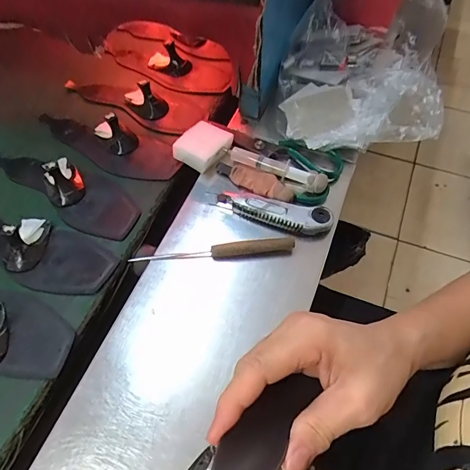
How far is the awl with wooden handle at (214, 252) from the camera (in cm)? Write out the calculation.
Edges: (130, 259), (295, 244)
True size across the line of sight ≈ 19.9 cm
Size in pixels = √((295 − 130)² + (259 − 244)²) = 166 px
Focal length ≈ 380 px
Distance from the camera = focal length × true size ÷ size in pixels = 380 × 19.9 ÷ 166 = 45.6 cm
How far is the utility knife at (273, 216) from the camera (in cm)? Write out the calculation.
Edges: (214, 204), (332, 224)
True size across the line of sight ≈ 15.2 cm
Size in pixels = √((332 − 214)² + (224 − 204)²) = 120 px
Distance from the camera = focal length × true size ÷ size in pixels = 380 × 15.2 ÷ 120 = 48.1 cm
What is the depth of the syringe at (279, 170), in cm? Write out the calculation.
Edges: (229, 154), (326, 188)
True size across the line of sight ≈ 13.8 cm
Size in pixels = √((326 − 229)² + (188 − 154)²) = 103 px
Distance from the camera = focal length × true size ÷ size in pixels = 380 × 13.8 ÷ 103 = 50.9 cm
